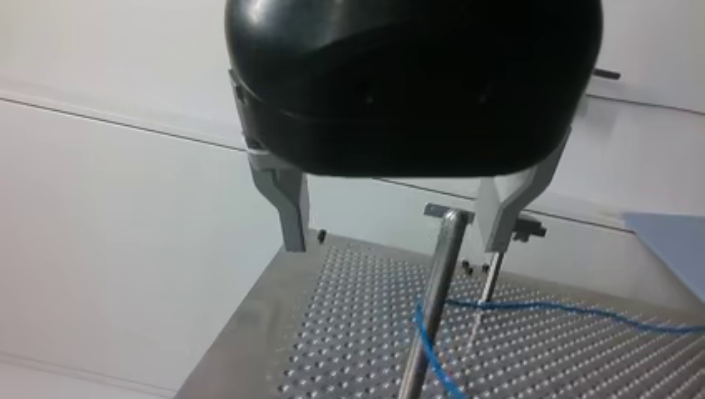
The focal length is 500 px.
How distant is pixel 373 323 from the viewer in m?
0.474

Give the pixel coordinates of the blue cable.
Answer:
(582, 310)

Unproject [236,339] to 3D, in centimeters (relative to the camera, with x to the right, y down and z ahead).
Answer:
(-9.4, 9.7, 39.3)

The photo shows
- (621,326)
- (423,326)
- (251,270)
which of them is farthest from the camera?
(251,270)

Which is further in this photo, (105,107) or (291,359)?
(105,107)

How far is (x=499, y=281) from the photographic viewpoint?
2.234 ft

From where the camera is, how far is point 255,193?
1196 millimetres

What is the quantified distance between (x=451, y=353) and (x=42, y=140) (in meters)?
1.149

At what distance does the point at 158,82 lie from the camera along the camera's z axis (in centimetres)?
137.3

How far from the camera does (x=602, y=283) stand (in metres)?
1.194

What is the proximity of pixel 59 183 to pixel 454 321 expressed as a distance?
1087 millimetres

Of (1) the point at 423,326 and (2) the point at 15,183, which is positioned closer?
(1) the point at 423,326

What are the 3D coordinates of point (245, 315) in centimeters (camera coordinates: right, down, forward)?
(-9.7, 8.6, 43.5)

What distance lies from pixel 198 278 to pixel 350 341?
36.16 inches

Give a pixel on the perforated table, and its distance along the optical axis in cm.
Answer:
[350, 349], 41.6 cm

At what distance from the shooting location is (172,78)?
4.487ft

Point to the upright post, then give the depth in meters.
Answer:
[433, 300], 0.246 meters

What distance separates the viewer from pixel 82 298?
1281mm

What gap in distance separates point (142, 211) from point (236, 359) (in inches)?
37.95

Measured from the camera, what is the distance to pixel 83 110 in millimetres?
1174
